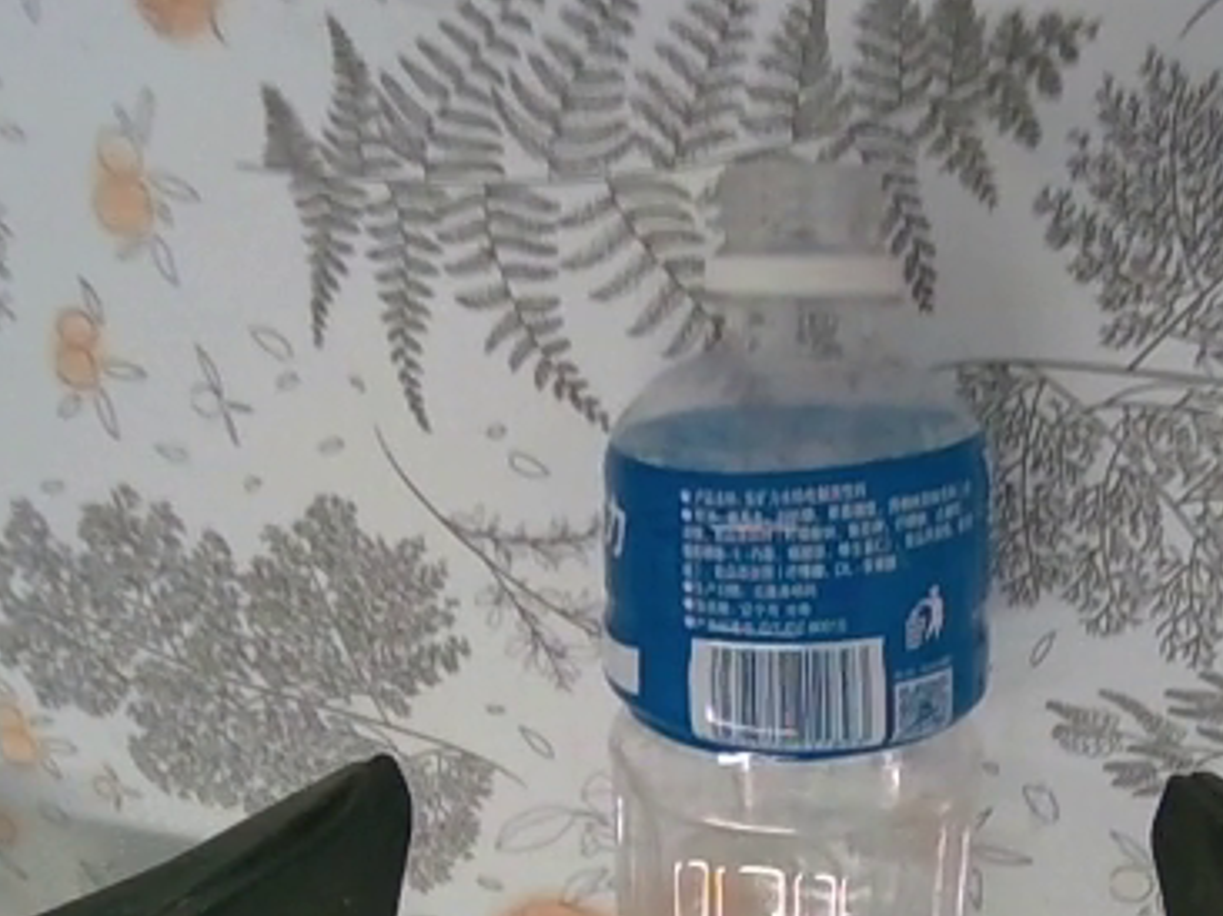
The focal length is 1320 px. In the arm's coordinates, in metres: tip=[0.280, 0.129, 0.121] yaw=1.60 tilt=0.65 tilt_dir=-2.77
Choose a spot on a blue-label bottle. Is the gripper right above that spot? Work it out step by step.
Blue-label bottle: at (793, 586)
Going straight down, the gripper lands at: (864, 669)
Gap right in the image ≈ -0.011 m
Gap up in the image ≈ 0.013 m
Image right, in the arm's axes = (cos(yaw), sin(yaw)) = (cos(1.60), sin(1.60)) = (-0.029, 1.000)
Image up, in the arm's axes = (-sin(yaw), cos(yaw)) = (-1.000, -0.029)
Move = gap right × image right + gap up × image up = -0.011 × (-0.029, 1.000) + 0.013 × (-1.000, -0.029) = (-0.013, -0.011) m
New position = tip + move = (0.280, 0.129) + (-0.013, -0.011) = (0.267, 0.118) m
Length of the move = √((-0.013)² + (-0.011)²) = 0.017 m
Lined up (within 0.02 m)? 0.017 < 0.02, so yes
